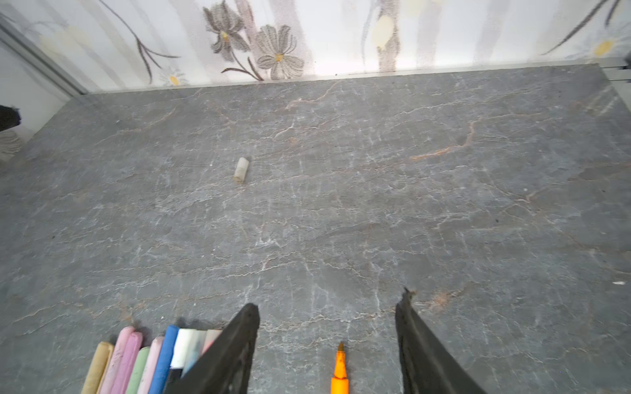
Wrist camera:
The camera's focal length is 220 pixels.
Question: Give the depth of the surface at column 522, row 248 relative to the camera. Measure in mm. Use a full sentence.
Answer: The distance from the camera to the surface at column 522, row 248 is 231 millimeters.

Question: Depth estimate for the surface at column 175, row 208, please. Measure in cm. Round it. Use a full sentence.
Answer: From where the picture was taken, the surface at column 175, row 208 is about 34 centimeters away.

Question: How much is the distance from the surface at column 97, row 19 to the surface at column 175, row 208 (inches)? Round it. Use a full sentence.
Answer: A straight line from the surface at column 97, row 19 to the surface at column 175, row 208 would be 17 inches long.

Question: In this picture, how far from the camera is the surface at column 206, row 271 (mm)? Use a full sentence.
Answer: Relative to the camera, the surface at column 206, row 271 sits at a depth of 284 millimeters.

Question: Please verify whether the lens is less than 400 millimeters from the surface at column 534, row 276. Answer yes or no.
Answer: yes

